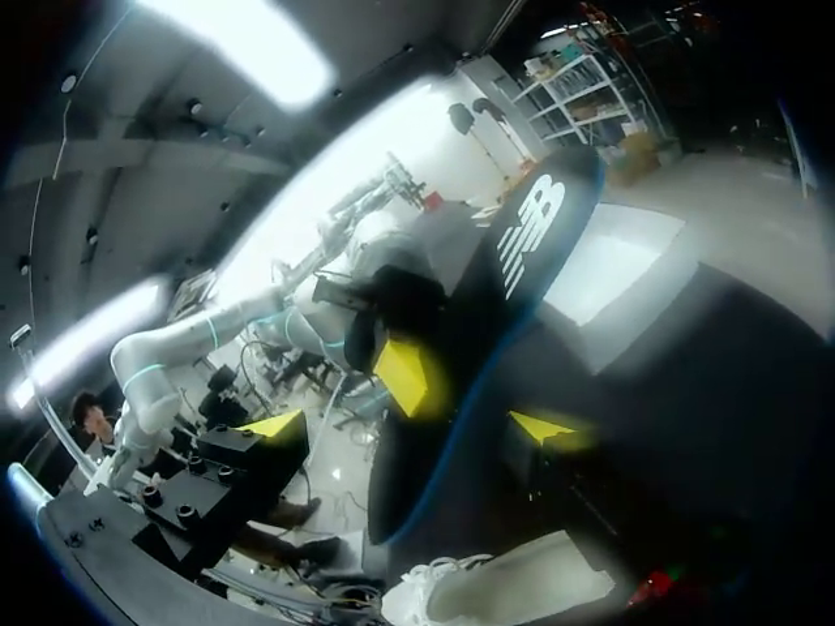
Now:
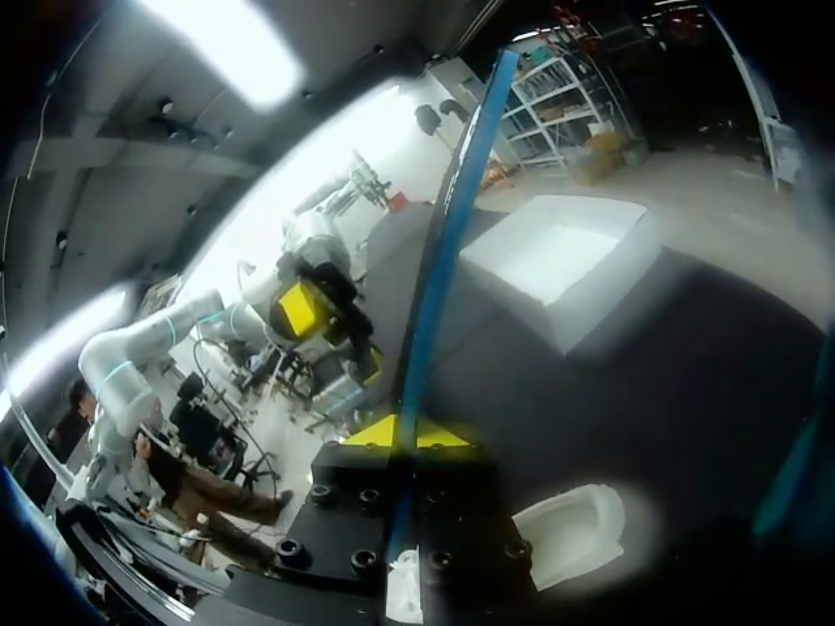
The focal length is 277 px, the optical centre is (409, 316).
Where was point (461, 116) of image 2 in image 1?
[494, 115]
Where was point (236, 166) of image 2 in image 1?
[269, 164]
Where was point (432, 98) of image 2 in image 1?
[465, 96]
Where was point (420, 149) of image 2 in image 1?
[455, 148]
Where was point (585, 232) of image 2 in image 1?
[622, 246]
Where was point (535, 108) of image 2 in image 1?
[568, 107]
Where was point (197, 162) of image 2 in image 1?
[229, 161]
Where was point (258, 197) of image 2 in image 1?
[293, 195]
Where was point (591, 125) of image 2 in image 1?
[624, 125]
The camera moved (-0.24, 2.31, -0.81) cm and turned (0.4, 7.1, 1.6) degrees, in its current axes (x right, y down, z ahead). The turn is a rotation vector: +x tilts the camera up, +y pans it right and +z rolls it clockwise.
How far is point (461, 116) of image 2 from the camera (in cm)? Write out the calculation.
Match in image 1: (494, 115)
Lens distortion: too large to triangulate
Depth by eye ~ 375.0 cm
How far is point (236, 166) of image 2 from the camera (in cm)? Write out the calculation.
Match in image 1: (269, 164)
Lens distortion: too large to triangulate
Depth by eye ~ 313.1 cm
